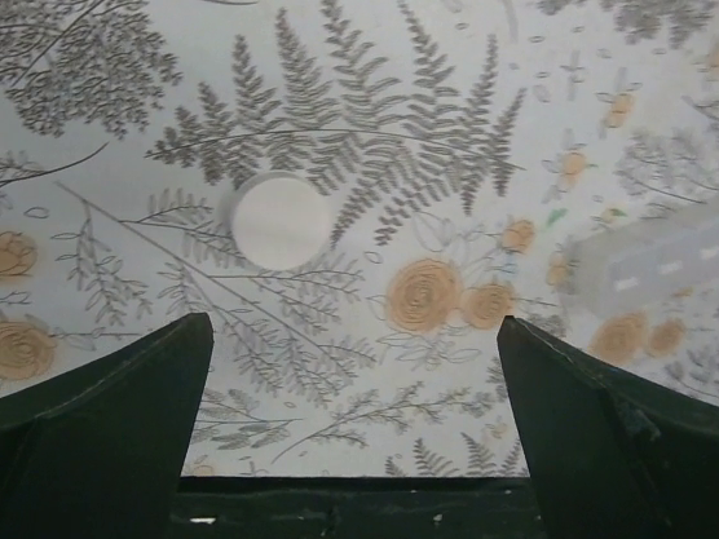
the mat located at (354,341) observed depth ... 25 cm.
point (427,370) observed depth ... 27 cm.
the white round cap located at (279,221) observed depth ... 20 cm.
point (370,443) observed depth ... 28 cm.
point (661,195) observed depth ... 28 cm.
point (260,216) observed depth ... 19 cm.
